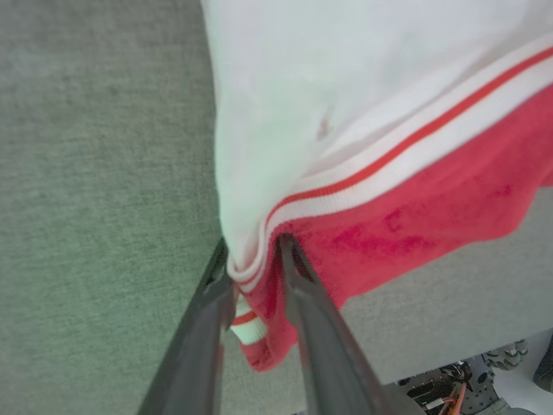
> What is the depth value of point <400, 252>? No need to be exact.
about 11 cm
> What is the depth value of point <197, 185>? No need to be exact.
about 9 cm
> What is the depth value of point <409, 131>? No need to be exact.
about 9 cm
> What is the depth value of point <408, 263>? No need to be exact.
about 12 cm
